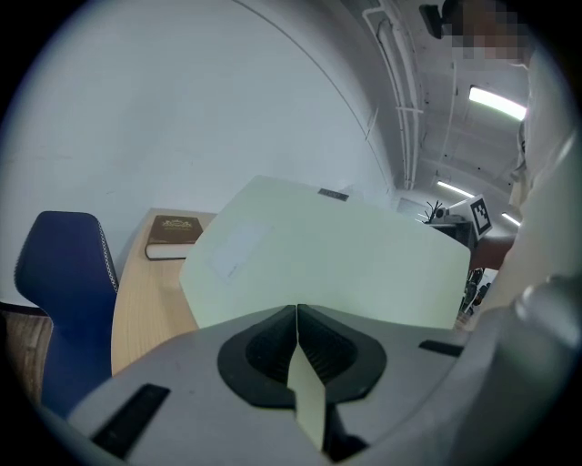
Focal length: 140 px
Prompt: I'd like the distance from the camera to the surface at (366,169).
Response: approximately 1948 millimeters

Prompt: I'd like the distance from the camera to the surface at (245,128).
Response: approximately 669 millimeters

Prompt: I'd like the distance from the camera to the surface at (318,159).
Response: approximately 1184 millimeters

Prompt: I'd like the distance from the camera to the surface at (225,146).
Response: approximately 647 millimeters

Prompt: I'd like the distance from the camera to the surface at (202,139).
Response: approximately 553 millimeters

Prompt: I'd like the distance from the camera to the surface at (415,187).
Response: approximately 3748 millimeters

